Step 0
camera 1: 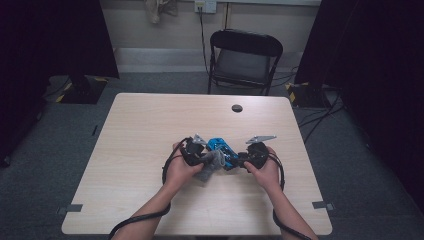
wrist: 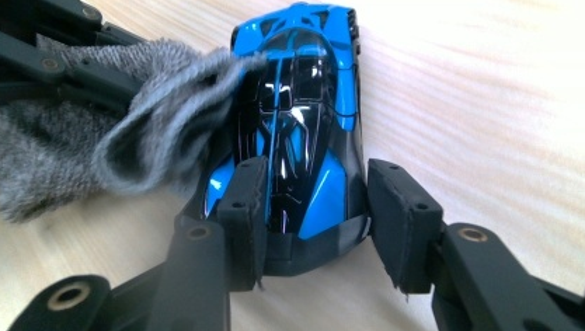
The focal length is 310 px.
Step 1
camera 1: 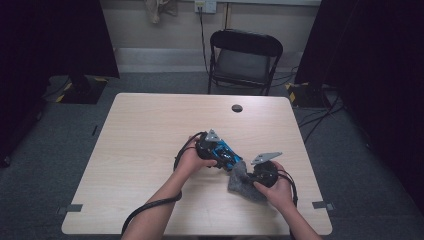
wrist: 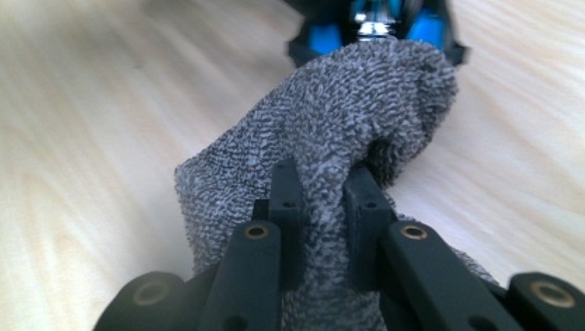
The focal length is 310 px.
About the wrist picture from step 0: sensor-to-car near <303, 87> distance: 0.102 m
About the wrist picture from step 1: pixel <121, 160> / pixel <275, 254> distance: 0.124 m
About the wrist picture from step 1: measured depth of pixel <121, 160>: 0.152 m
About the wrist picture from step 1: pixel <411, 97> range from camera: 0.086 m
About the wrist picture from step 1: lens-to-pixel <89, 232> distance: 0.139 m
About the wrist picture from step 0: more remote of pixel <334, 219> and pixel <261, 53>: pixel <261, 53>
